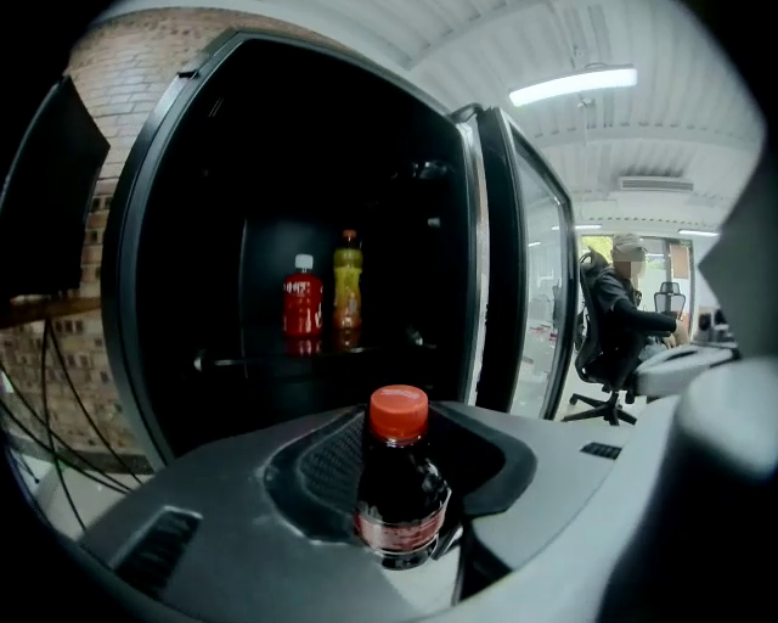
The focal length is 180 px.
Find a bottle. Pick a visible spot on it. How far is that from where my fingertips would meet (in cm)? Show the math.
Where the fingertips would meet: at (404, 394), depth ≈ 11.0 cm
Bottle: at (304, 291), depth ≈ 28.6 cm
Forward = object depth - fingertip depth = 28.6 - 11.0 = 17.6 cm
Right of the fingertips ≈ -15.2 cm
Down from the fingertips ≈ -8.4 cm
Total distance = √(forward² + right² + down²) = √(17.6² + (-15.2)² + (-8.4)²) = 24.7 cm
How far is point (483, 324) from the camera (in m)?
0.23
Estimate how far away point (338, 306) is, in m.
0.36
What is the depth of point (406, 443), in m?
0.08
